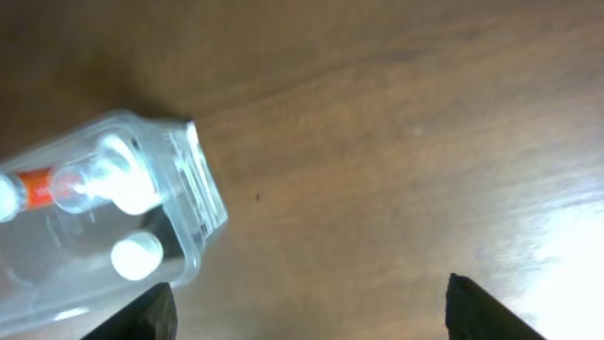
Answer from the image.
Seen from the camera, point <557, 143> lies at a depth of 0.313 m.
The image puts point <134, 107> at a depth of 0.379 m.
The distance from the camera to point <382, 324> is 0.374 m.
